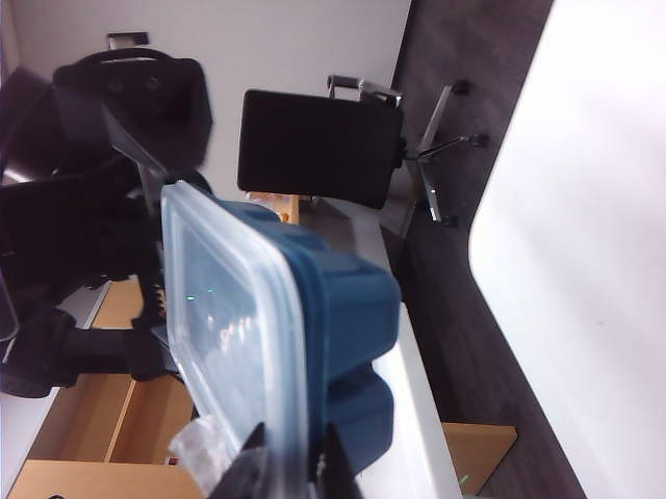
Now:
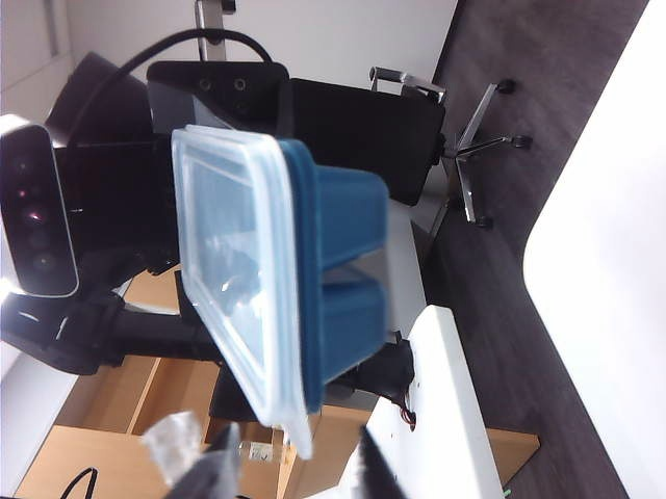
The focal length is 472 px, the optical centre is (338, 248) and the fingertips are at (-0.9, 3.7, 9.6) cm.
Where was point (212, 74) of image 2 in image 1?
[122, 75]
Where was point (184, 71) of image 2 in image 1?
[92, 73]
